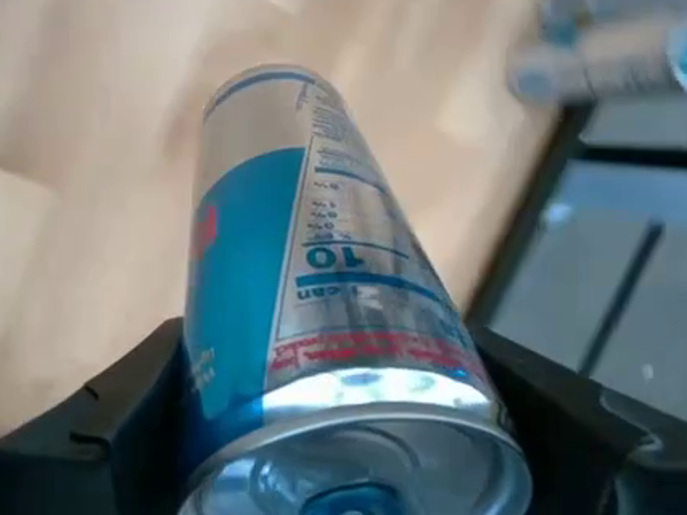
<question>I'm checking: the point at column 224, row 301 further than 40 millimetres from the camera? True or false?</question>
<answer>true</answer>
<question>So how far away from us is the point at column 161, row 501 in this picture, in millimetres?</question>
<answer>about 78 millimetres</answer>
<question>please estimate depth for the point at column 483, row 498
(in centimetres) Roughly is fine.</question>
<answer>about 9 centimetres</answer>
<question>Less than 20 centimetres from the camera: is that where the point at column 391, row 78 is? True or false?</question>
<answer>false</answer>
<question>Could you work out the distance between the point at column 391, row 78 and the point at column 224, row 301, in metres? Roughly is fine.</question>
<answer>about 0.35 metres</answer>
